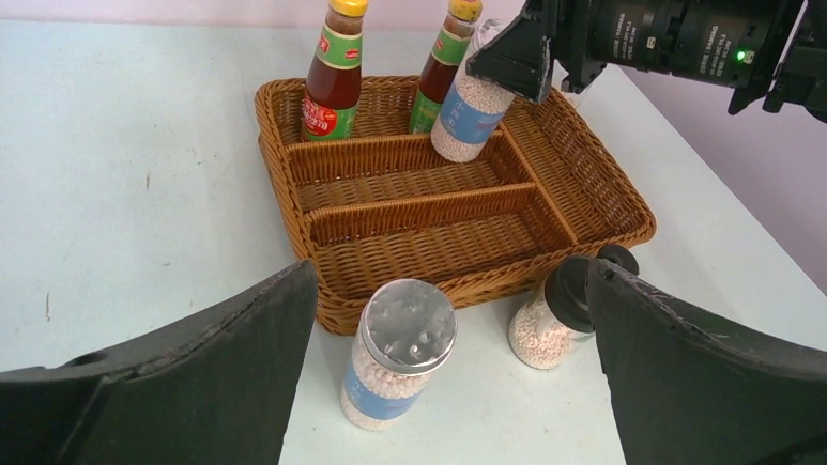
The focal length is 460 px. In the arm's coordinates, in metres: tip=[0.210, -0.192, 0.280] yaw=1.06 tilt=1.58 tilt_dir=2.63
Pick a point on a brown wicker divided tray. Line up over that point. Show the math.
Brown wicker divided tray: pixel (471, 226)
Spot straight below the gripper: (352, 460)
Error right in the image ≈ 0.099 m
Error up in the image ≈ 0.245 m
Image right, in the arm's axes = (cos(yaw), sin(yaw)) = (cos(1.06), sin(1.06)) = (0.489, 0.872)
Image up, in the arm's axes = (-sin(yaw), cos(yaw)) = (-0.872, 0.489)
Move = error right · image right + error up · image up = 0.099 · (0.489, 0.872) + 0.245 · (-0.872, 0.489) = (-0.165, 0.206) m
Target = tip + move = (0.210, -0.192) + (-0.165, 0.206) = (0.045, 0.014) m
Distance to move = √((-0.165)² + 0.206²) = 0.264 m
Lined up to begin with (within 0.02 m)? 0.264 ≥ 0.02, so no
